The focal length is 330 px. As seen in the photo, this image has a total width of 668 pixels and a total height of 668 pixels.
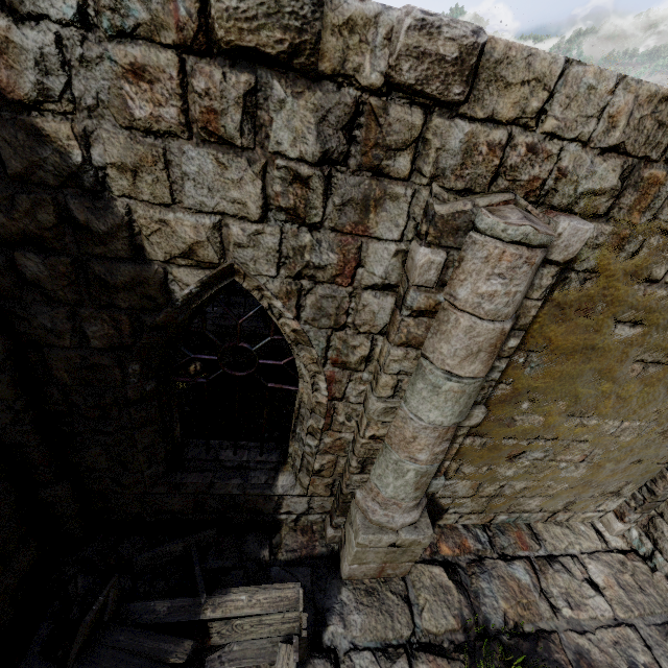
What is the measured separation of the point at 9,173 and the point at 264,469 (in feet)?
13.3

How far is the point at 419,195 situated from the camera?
104 inches

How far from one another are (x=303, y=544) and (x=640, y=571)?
5758 mm

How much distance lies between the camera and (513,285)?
8.43 ft

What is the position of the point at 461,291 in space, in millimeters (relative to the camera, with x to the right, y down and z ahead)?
(1039, -344, 2715)

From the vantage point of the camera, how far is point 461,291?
2715 mm

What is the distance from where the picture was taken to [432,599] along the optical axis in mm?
4738

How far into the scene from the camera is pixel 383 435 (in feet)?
12.7

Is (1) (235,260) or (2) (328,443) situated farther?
(2) (328,443)

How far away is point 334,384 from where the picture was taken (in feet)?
12.0

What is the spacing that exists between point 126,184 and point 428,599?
19.9 ft

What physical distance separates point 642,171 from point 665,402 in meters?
3.38

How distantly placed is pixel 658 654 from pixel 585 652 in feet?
3.79

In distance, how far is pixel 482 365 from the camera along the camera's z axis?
9.77 ft

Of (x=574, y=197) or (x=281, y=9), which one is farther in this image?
(x=574, y=197)

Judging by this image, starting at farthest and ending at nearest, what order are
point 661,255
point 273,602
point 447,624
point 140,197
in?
point 447,624 → point 273,602 → point 661,255 → point 140,197

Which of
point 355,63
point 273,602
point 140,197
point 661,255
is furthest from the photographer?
point 273,602

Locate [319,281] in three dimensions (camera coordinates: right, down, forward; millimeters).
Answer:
(-125, -467, 2957)

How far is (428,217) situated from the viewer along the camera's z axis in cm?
258

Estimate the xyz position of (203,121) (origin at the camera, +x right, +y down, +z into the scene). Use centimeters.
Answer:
(-87, -142, 223)

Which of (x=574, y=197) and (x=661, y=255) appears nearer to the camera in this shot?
(x=574, y=197)

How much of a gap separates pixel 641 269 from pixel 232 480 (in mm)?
5244

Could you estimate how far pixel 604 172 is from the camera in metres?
2.68
